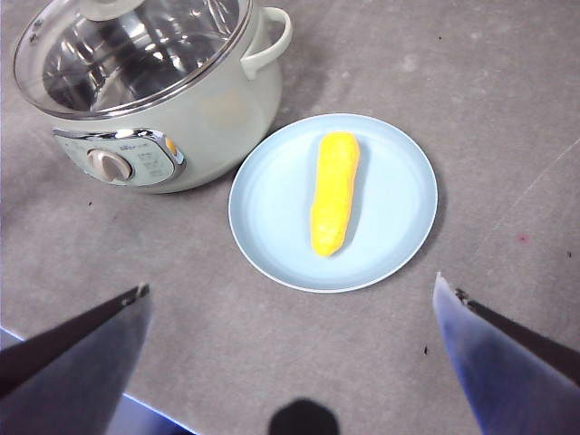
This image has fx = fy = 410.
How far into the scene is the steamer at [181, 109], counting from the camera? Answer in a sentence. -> It's roughly 34.8 cm from the lens.
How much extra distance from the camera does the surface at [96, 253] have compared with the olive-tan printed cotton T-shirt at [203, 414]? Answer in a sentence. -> I'd need a view that shows the olive-tan printed cotton T-shirt, and this one doesn't.
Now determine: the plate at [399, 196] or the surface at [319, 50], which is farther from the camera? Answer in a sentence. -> The surface at [319, 50] lies farther out.
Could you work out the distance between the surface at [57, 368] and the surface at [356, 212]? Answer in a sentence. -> It's about 33.5 cm.
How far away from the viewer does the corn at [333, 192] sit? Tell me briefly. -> Around 37.5 cm.
